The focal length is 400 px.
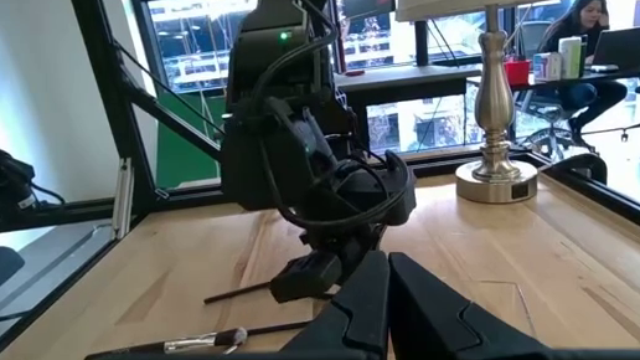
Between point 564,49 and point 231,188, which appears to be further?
point 564,49

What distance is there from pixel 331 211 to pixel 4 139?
3444 mm

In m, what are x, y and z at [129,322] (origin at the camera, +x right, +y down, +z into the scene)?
(-0.202, 0.152, 0.439)

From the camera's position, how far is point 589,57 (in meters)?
2.661

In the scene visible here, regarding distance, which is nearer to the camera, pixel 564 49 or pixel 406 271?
pixel 406 271

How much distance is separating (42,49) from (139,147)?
301.4 centimetres

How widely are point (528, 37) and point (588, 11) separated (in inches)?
18.29

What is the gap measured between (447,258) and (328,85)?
0.856ft

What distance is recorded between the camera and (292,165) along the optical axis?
0.268 m

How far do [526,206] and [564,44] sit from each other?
7.660 feet

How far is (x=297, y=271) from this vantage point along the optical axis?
0.327 metres

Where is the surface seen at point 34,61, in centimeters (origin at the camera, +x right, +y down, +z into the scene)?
(-203.8, -84.3, 309.3)

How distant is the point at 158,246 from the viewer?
0.624 m

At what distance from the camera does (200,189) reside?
81.8cm

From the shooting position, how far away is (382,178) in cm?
36.4

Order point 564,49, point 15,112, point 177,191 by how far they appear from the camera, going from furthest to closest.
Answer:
point 15,112
point 564,49
point 177,191

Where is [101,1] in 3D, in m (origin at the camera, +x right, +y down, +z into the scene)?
(-0.348, -0.284, 0.686)

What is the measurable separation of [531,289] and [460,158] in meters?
0.447

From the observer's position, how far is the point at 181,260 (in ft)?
1.866

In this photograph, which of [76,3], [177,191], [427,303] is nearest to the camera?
[427,303]

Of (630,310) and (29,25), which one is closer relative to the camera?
(630,310)

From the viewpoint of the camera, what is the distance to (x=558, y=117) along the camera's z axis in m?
3.184

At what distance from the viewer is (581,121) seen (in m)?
3.134
